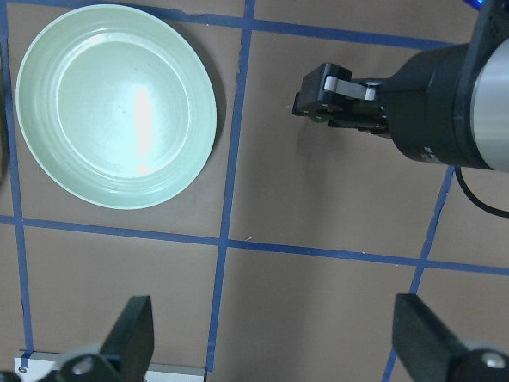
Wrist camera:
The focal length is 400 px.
The lateral offset of the plate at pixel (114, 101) from the gripper fingertips is 149 millimetres left.
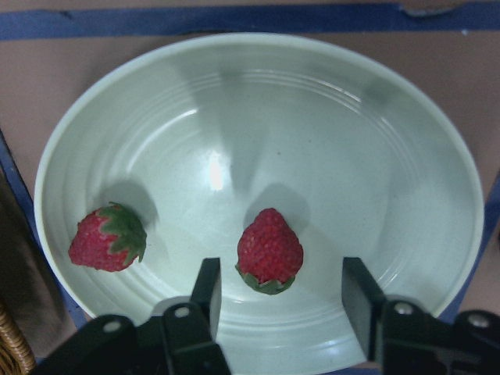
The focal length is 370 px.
The lateral offset of the plate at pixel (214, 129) from the gripper fingertips is 29 millimetres left.
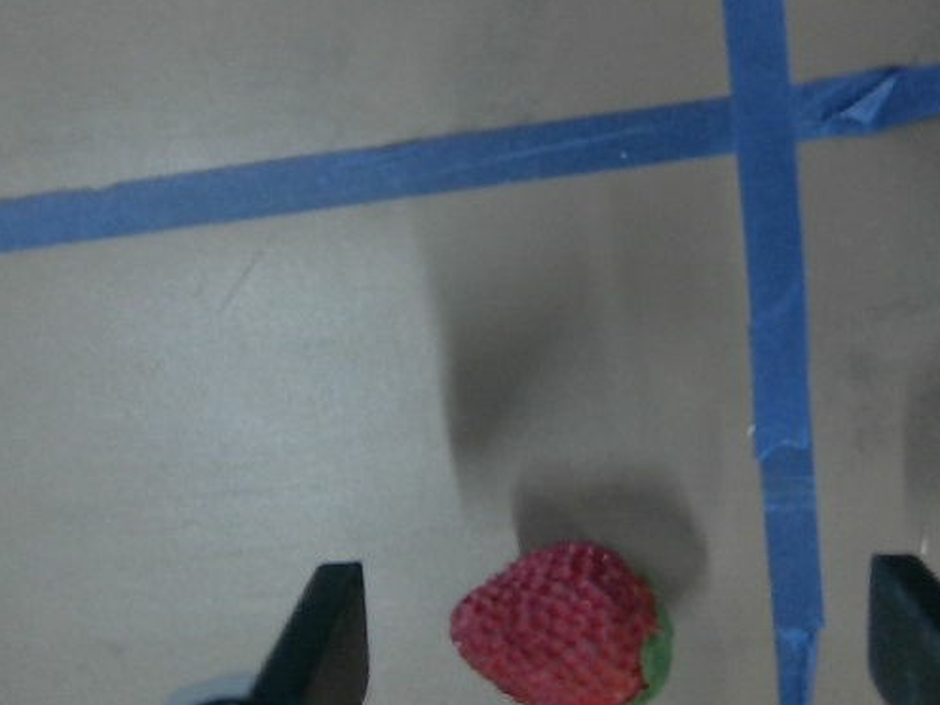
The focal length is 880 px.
The lateral offset of the strawberry from the gripper fingertips is 9 millimetres left.
